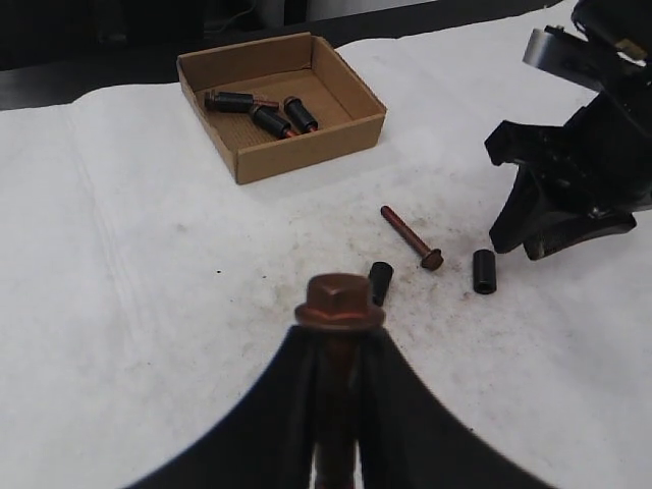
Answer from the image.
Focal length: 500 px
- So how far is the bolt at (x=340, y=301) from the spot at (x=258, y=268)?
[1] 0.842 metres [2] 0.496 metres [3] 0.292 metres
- 3
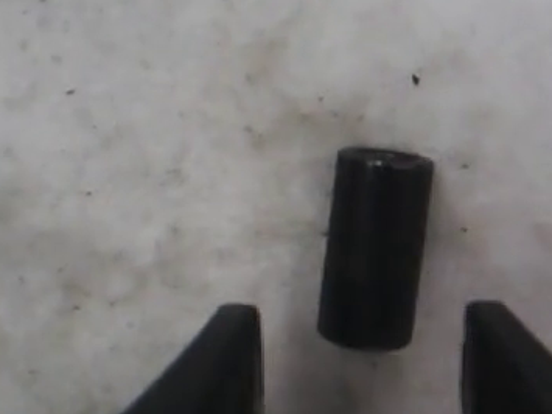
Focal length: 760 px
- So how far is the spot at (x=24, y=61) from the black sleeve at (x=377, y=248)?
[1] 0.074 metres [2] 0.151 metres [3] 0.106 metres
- 1
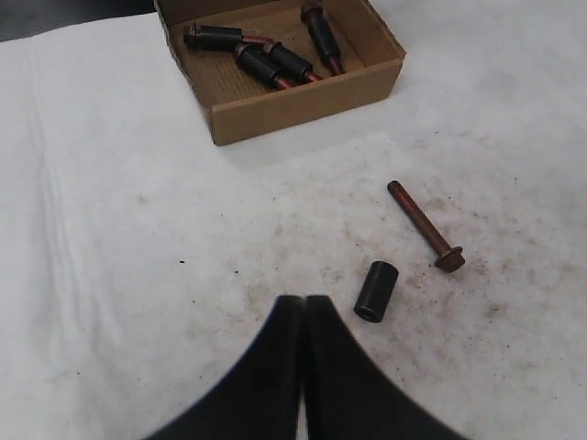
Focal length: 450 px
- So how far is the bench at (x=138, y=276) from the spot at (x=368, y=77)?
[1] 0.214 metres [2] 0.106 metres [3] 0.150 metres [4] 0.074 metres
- 1
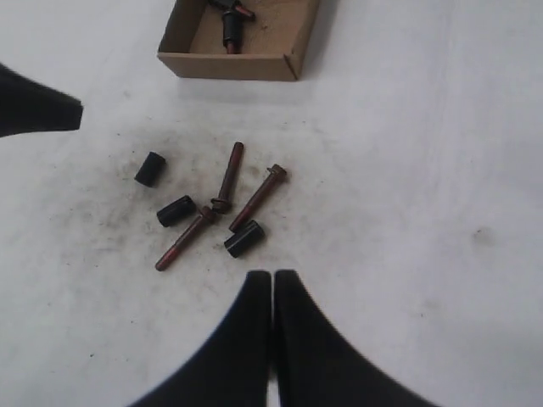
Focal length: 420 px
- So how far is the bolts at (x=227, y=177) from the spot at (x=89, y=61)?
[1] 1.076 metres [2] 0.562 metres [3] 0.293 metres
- 3
